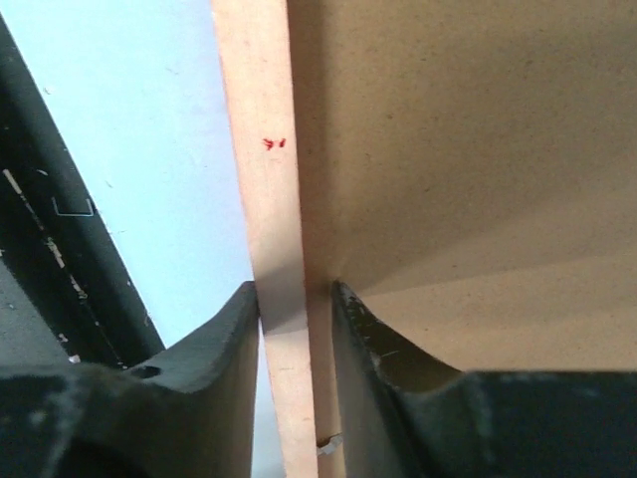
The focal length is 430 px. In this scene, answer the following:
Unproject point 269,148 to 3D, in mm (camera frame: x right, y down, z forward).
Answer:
(-12, -22, 105)

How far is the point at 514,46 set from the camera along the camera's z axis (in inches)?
4.24

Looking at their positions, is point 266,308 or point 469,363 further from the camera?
point 469,363

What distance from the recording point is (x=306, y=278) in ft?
0.47

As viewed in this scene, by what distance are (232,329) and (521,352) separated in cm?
14.0

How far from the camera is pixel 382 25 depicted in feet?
0.33

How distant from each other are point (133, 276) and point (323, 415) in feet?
0.35

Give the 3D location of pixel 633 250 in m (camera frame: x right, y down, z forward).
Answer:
(0.111, 0.004, 0.155)

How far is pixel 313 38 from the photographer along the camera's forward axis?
100 mm

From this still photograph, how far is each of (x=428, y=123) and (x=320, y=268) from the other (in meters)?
0.06

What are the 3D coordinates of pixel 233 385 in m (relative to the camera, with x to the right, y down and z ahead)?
(-0.013, 0.022, 0.064)

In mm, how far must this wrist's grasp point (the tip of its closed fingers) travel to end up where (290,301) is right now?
15

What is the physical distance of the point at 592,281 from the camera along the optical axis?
0.16 m

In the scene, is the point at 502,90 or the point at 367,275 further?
the point at 367,275

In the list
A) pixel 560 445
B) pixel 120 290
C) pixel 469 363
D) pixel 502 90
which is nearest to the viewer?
pixel 560 445

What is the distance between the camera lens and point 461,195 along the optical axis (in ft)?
0.43

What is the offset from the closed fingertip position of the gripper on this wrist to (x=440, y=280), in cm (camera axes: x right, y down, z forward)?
(5.1, -0.3, 0.4)

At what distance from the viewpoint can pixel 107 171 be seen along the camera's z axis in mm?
124

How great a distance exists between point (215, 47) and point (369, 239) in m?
0.07

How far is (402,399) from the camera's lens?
43 mm

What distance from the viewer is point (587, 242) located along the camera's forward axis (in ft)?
0.49

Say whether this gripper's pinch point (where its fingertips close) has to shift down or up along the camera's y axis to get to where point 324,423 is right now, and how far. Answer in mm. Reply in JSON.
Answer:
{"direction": "down", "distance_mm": 69}

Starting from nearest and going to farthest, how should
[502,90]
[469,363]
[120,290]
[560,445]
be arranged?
[560,445] → [502,90] → [120,290] → [469,363]

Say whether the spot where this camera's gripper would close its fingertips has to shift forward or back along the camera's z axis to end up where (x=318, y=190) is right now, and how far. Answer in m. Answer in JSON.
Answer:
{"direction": "back", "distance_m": 0.025}

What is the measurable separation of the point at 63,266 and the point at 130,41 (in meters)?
0.09

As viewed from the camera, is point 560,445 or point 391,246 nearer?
point 560,445

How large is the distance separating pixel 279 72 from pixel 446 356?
0.14 m
